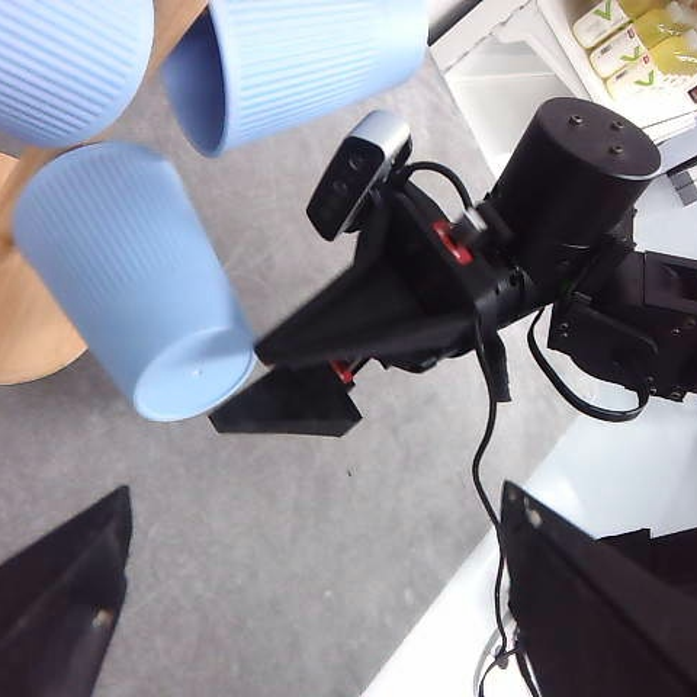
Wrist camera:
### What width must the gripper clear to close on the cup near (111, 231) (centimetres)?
roughly 7 cm

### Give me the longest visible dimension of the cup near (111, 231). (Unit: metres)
I'd say 0.12 m.

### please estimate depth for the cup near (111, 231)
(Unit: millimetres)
It's 270 mm away.

